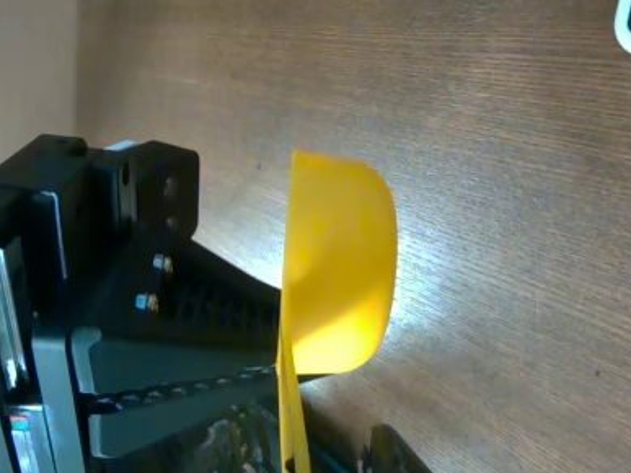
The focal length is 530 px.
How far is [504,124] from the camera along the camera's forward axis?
25.1 centimetres

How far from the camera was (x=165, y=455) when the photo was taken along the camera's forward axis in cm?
31.7

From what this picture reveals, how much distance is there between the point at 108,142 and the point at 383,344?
50.1cm

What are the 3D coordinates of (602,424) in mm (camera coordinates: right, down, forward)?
(121, 80, 222)

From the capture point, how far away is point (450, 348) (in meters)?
0.280

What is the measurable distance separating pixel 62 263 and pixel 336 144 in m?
0.227

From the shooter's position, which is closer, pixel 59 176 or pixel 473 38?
pixel 59 176

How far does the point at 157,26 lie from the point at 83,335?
1.602 ft

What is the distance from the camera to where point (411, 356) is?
301mm

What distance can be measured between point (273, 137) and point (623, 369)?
0.887ft

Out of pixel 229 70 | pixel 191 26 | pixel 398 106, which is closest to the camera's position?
pixel 398 106

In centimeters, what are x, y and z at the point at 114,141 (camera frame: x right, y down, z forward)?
(-24.9, -11.8, 65.6)

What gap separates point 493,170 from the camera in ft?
0.841

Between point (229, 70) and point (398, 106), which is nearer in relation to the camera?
point (398, 106)

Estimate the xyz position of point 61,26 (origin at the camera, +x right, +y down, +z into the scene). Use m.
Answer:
(-0.347, -0.285, 0.720)

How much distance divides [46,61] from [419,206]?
0.644 m

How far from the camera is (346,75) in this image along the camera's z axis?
0.332m

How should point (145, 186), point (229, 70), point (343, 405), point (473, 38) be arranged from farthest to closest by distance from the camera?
point (229, 70), point (343, 405), point (473, 38), point (145, 186)

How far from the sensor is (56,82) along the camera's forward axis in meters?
0.735

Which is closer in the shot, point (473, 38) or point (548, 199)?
point (548, 199)

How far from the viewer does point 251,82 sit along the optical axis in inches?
16.22

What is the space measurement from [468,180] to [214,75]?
273mm

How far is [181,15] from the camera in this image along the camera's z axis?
50.0cm
